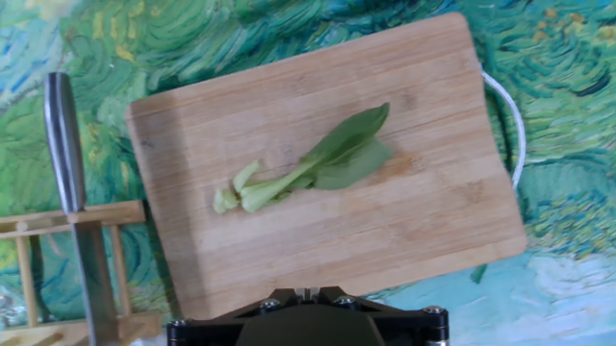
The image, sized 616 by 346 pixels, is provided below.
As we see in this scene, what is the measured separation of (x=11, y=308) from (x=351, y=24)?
0.454 meters

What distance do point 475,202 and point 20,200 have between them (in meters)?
0.457

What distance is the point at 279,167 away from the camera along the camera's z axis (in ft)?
1.378

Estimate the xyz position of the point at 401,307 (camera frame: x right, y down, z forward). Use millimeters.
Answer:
(90, 128, 436)

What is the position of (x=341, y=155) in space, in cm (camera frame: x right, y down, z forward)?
(2.7, -2.2, 40.0)

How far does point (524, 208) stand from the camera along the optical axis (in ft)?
1.404

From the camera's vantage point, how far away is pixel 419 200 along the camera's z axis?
0.417 m

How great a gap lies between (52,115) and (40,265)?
7.25 inches

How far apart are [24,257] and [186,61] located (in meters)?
0.257

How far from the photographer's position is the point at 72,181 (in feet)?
1.159

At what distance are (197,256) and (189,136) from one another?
117mm

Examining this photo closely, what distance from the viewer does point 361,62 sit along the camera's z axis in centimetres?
41.7

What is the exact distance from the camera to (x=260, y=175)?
0.420m

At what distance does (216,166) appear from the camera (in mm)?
423

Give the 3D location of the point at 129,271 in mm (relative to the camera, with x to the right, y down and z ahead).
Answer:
(-186, 94, 444)

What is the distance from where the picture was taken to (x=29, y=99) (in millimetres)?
444

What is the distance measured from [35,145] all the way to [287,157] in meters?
0.260

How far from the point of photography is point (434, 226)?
417 mm
